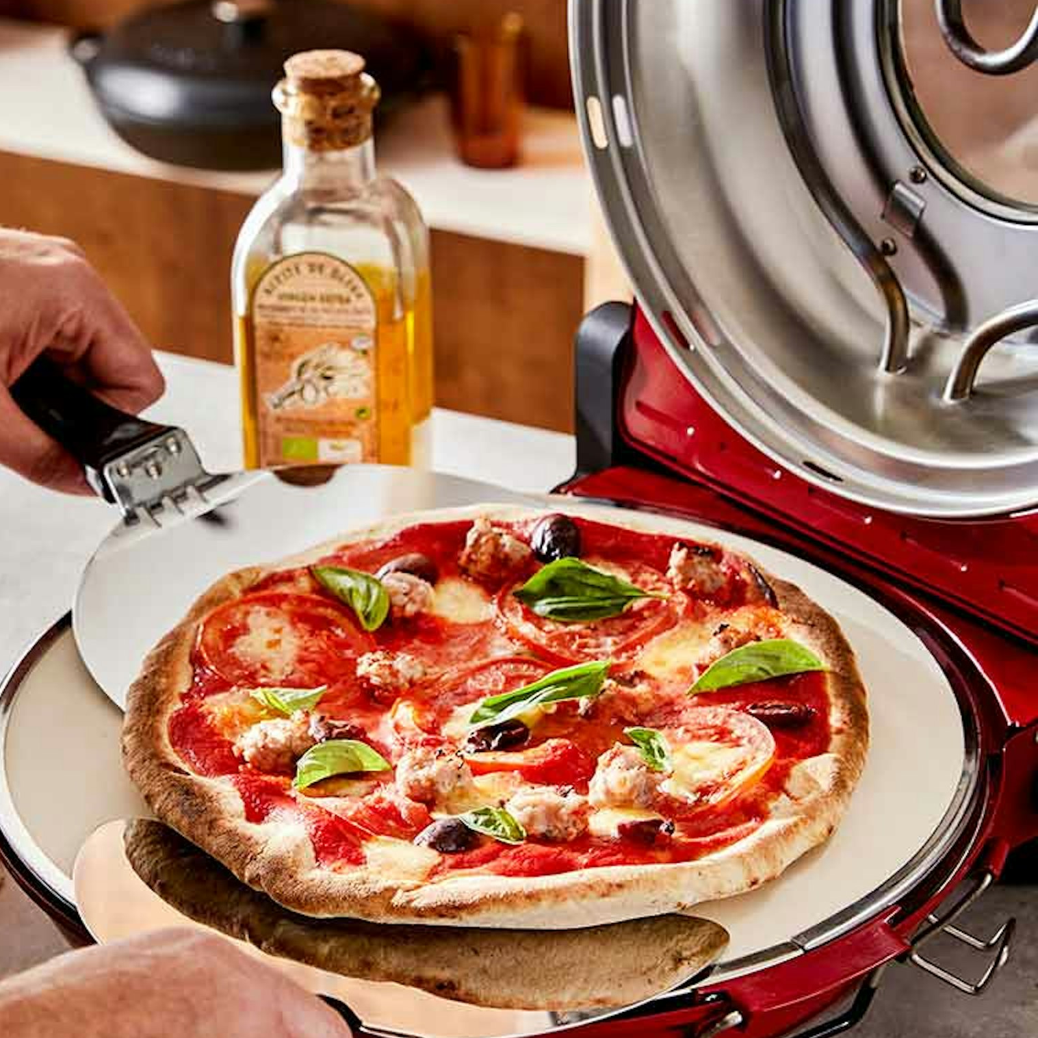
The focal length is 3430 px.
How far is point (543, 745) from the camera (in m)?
1.23
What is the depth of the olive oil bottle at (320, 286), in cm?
140.6
